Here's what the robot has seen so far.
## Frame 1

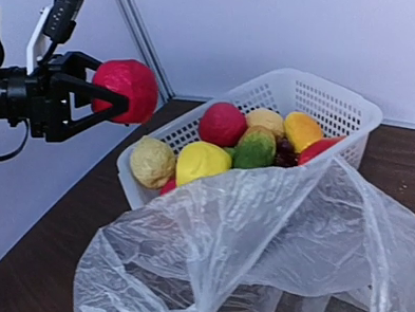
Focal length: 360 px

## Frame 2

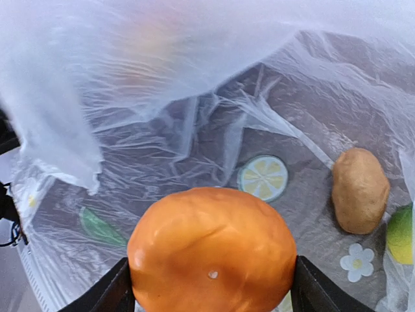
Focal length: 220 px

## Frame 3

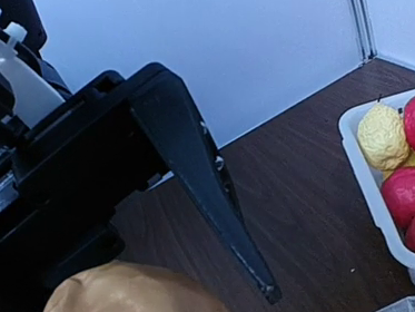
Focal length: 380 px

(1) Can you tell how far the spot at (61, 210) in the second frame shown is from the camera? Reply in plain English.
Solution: Estimated at 0.370 meters.
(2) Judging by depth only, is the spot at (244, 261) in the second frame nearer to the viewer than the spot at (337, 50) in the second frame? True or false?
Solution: true
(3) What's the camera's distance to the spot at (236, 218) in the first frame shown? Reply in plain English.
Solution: Its depth is about 0.195 meters.
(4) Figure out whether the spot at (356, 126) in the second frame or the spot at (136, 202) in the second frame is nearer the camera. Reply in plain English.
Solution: The spot at (356, 126) in the second frame, I think.
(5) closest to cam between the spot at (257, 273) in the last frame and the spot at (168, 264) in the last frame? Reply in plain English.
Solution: The spot at (257, 273) in the last frame is closer.
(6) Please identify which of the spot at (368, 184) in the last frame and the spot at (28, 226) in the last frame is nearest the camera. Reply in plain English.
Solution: the spot at (28, 226) in the last frame
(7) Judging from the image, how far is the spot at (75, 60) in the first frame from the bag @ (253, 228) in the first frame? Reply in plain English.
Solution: ~0.302 meters
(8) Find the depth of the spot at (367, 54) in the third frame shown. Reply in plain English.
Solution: 0.830 meters, roughly.
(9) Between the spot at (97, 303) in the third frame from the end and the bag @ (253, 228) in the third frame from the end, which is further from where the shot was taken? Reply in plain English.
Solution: The spot at (97, 303) in the third frame from the end.
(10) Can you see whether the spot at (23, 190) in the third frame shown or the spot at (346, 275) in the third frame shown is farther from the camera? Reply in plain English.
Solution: Probably the spot at (346, 275) in the third frame shown.
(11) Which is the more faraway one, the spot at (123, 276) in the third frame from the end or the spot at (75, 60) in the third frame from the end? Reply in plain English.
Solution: The spot at (75, 60) in the third frame from the end is the more distant one.
